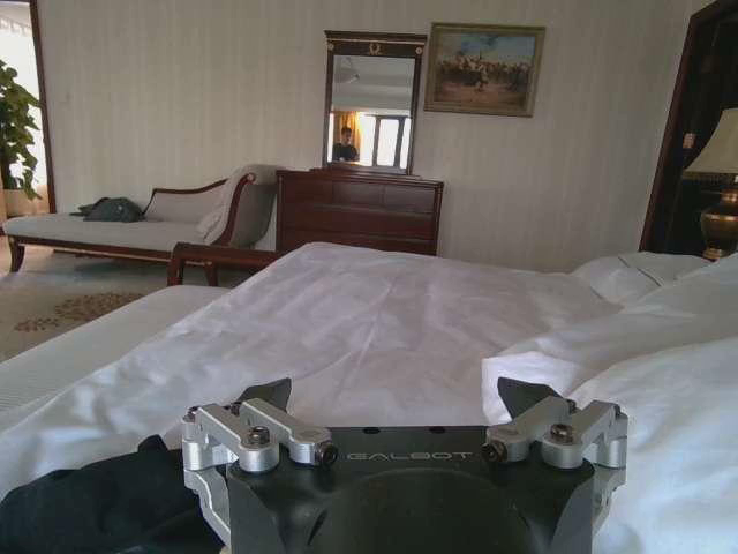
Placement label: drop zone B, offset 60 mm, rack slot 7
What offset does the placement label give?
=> The label gives an offset of 60 mm.
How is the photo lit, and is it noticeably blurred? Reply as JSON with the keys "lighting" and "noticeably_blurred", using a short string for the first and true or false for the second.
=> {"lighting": "soft, fairly dim indoor light", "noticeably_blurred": false}
From the camera's point of view, which is nearer: the point at (281, 349) or the point at (76, 211)?
=> point at (281, 349)
How far off is the black T-shirt at (80, 508) from whoever took this picture? (Unit: m) Number only.
=> 0.35
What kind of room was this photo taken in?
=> It was taken in a bedroom, possibly in a hotel.
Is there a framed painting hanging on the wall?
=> Yes, a framed painting hangs on the wall.
Judge whether the point at (174, 294) lies more than 4 meters away from the camera. Write 1 for yes and 0 for no.
=> 0
